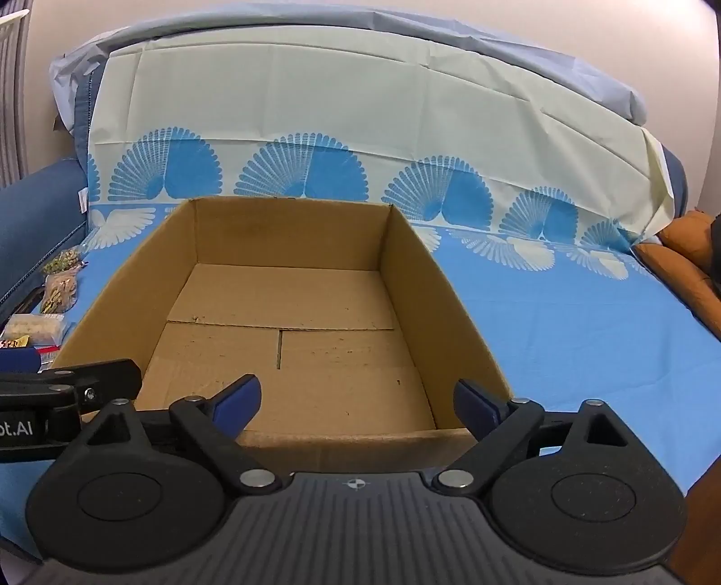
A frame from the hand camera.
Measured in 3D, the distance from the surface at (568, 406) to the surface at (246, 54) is 79.6 cm.
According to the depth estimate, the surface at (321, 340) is 35.2 cm from the camera.
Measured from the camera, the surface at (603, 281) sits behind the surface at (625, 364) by 23.6 cm.
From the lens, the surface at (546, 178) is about 69.8 cm away.
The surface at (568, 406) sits 31.4 cm from the camera.
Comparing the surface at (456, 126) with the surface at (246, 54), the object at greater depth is the surface at (456, 126).
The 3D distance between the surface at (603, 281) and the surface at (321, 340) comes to 66.3 cm.
